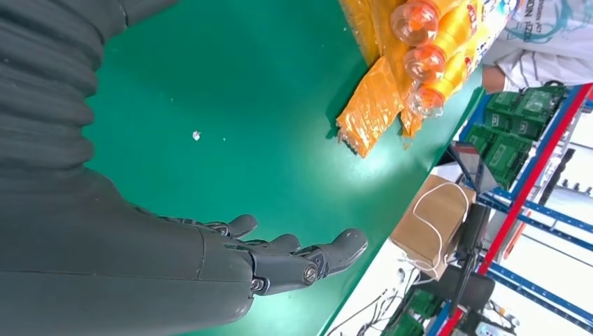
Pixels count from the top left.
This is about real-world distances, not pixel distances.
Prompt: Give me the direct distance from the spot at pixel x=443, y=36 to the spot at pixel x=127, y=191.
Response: roughly 44.2 cm

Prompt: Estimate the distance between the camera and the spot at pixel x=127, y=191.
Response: roughly 27.0 cm

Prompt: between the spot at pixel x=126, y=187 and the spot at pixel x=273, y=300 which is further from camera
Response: the spot at pixel x=273, y=300

